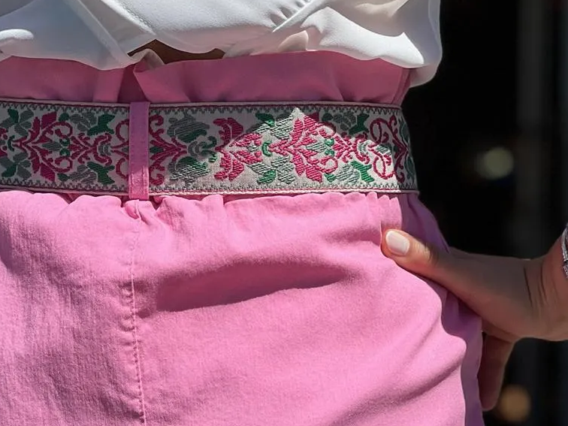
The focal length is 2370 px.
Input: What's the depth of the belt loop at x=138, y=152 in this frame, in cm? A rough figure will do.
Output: Roughly 130 cm from the viewpoint.
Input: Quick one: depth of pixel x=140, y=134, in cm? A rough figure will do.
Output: Approximately 130 cm.
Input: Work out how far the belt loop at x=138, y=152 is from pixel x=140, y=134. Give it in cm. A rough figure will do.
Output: Around 1 cm.
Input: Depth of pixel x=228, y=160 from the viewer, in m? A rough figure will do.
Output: Roughly 1.30 m.
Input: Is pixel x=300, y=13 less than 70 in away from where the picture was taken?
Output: Yes.
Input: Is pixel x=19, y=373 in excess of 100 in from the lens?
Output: No.
